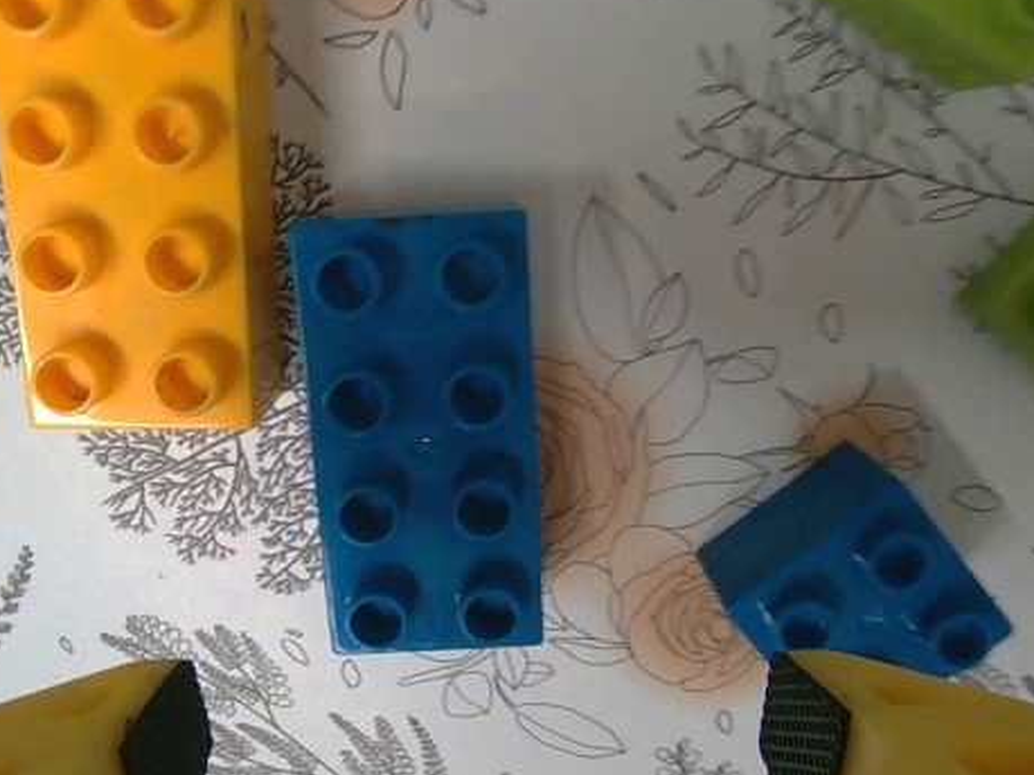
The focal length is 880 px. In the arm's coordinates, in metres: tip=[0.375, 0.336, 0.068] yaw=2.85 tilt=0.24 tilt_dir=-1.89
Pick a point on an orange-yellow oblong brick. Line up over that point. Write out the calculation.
Orange-yellow oblong brick: pixel (120, 183)
Going straight down, the gripper lands at: (481, 569)
Offset right in the image ≈ -0.045 m
Offset up in the image ≈ 0.055 m
Image right, in the arm's axes = (cos(yaw), sin(yaw)) = (cos(2.85), sin(2.85)) = (-0.958, 0.287)
Image up, in the arm's axes = (-sin(yaw), cos(yaw)) = (-0.287, -0.958)
Move = offset right × image right + offset up × image up = -0.045 × (-0.958, 0.287) + 0.055 × (-0.287, -0.958) = (0.027, -0.066) m
Goal = tip + move = (0.375, 0.336) + (0.027, -0.066) = (0.402, 0.270) m
Length of the move = √(0.027² + (-0.066)²) = 0.071 m
Lined up before moving (within 0.02 m)? 0.071 ≥ 0.02, so no
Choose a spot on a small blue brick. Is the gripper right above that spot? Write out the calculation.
Small blue brick: pixel (857, 577)
Going straight down, the gripper lands at: (481, 569)
Offset right in the image ≈ 0.054 m
Offset up in the image ≈ -0.003 m
Image right, in the arm's axes = (cos(yaw), sin(yaw)) = (cos(2.85), sin(2.85)) = (-0.958, 0.287)
Image up, in the arm's axes = (-sin(yaw), cos(yaw)) = (-0.287, -0.958)
Move = offset right × image right + offset up × image up = 0.054 × (-0.958, 0.287) + (-0.003) × (-0.287, -0.958) = (-0.051, 0.018) m
Goal = tip + move = (0.375, 0.336) + (-0.051, 0.018) = (0.324, 0.354) m
Length of the move = √((-0.051)² + 0.018²) = 0.054 m
Lined up (within 0.02 m)? 0.054 ≥ 0.02, so no
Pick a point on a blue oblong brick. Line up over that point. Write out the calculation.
Blue oblong brick: pixel (420, 426)
Going straight down, the gripper lands at: (481, 569)
Offset right in the image ≈ -0.008 m
Offset up in the image ≈ 0.022 m
Image right, in the arm's axes = (cos(yaw), sin(yaw)) = (cos(2.85), sin(2.85)) = (-0.958, 0.287)
Image up, in the arm's axes = (-sin(yaw), cos(yaw)) = (-0.287, -0.958)
Move = offset right × image right + offset up × image up = -0.008 × (-0.958, 0.287) + 0.022 × (-0.287, -0.958) = (0.001, -0.023) m
Goal = tip + move = (0.375, 0.336) + (0.001, -0.023) = (0.376, 0.313) m
Length of the move = √(0.001² + (-0.023)²) = 0.023 m
Lined up before moving (within 0.02 m)? 0.023 ≥ 0.02, so no
